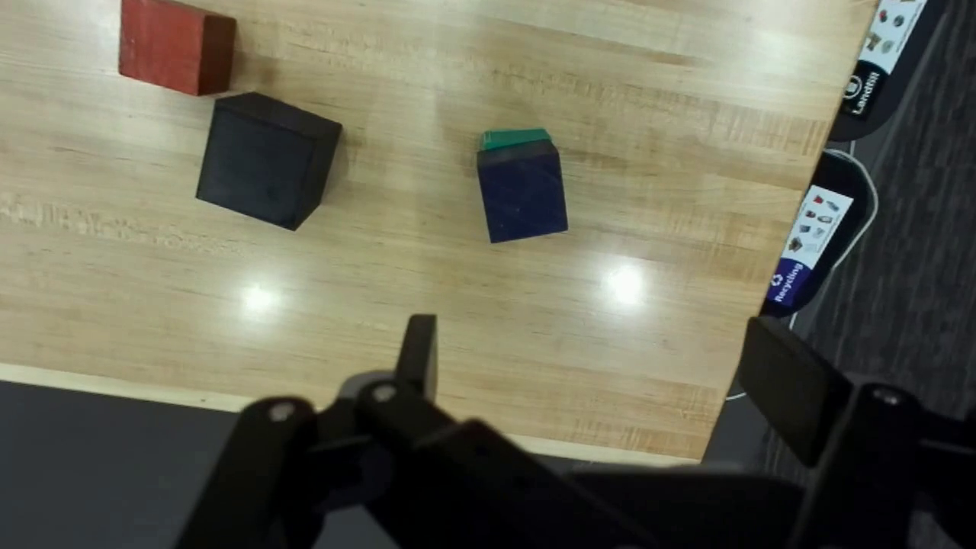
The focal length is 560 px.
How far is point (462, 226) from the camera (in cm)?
44.4
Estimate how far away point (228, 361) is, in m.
0.485
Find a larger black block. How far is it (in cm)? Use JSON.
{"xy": [262, 163], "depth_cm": 35.5}
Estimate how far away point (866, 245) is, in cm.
143.7
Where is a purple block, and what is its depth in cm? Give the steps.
Position in the image: (524, 194)
Edge pixels: (482, 197), (562, 184)
Apparent size = sqrt((562 - 482)**2 + (197 - 184)**2) = 81 px
Actual size ~ 4.8 cm
Distance = focal length * actual size / apparent size = 560 * 4.8 / 81 = 33.2 cm
